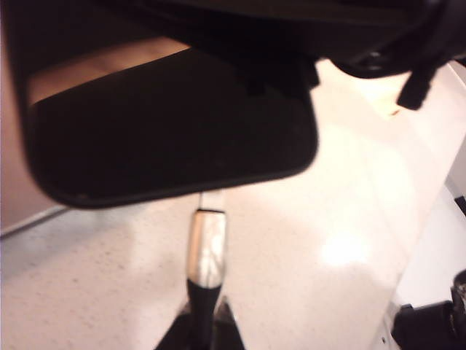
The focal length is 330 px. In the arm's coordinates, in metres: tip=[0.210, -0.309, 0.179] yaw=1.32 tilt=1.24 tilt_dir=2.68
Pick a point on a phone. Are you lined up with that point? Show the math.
Phone: pixel (168, 131)
Spot straight below the gripper: below the picture
Offset right in the picture ≈ -0.030 m
Offset up in the picture ≈ 0.028 m
Picture right, in the arm's axes = (cos(yaw), sin(yaw)) = (cos(1.32), sin(1.32)) = (0.248, 0.969)
Picture up, in the arm's axes = (-sin(yaw), cos(yaw)) = (-0.969, 0.248)
Move = offset right · picture right + offset up · picture up = -0.030 · (0.248, 0.969) + 0.028 · (-0.969, 0.248) = (-0.035, -0.022) m
Target = tip + move = (0.210, -0.309) + (-0.035, -0.022) = (0.175, -0.331) m
Length of the move = √((-0.035)² + (-0.022)²) = 0.041 m
Lined up (within 0.02 m)? 0.041 ≥ 0.02, so no
